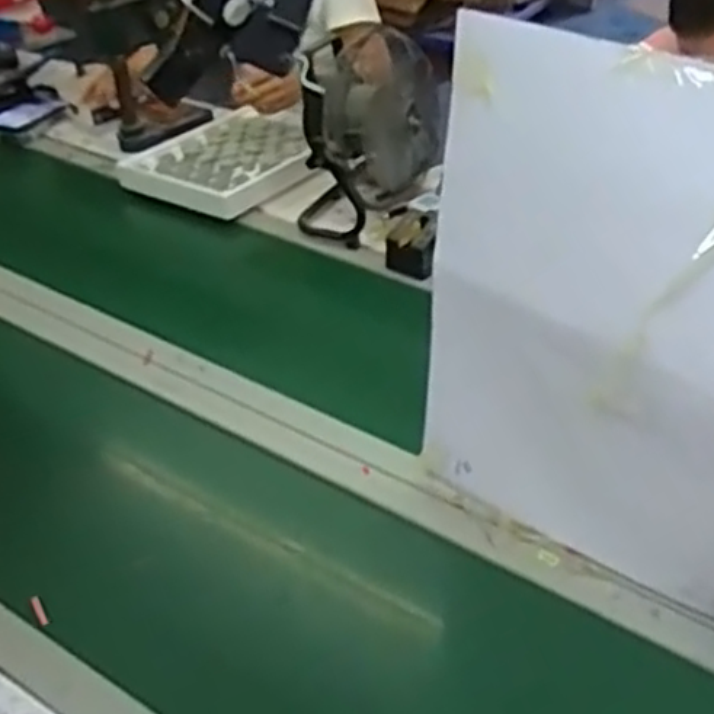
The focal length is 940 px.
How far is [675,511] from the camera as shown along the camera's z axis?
32.40 inches

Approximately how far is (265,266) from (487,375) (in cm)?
71.5

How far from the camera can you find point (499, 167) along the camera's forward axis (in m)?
0.800

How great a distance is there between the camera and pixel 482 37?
0.742 metres

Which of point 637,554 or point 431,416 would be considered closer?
point 637,554

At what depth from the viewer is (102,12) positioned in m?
1.661

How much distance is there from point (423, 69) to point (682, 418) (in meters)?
0.909

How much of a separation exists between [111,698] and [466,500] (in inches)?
14.99

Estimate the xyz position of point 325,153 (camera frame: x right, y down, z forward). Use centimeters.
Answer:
(-4.3, -29.7, 137.0)

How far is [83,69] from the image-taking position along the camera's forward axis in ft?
6.676

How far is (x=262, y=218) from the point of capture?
153.8 centimetres

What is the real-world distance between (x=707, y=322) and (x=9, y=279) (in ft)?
3.514

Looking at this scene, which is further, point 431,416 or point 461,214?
point 431,416

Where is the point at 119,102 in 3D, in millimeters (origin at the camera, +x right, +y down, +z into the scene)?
(-438, -481, 1821)

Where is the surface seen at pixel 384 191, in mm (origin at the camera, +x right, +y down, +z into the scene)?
(50, -282, 1585)

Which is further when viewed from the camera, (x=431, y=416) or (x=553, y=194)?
(x=431, y=416)

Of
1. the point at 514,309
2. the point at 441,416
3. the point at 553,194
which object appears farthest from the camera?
the point at 441,416

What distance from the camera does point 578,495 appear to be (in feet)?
2.964

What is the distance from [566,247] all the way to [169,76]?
0.427 meters

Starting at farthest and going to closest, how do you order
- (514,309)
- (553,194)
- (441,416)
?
(441,416), (514,309), (553,194)

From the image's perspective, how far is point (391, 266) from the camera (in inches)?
55.17

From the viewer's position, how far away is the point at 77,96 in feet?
6.319

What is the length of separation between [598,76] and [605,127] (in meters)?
0.040
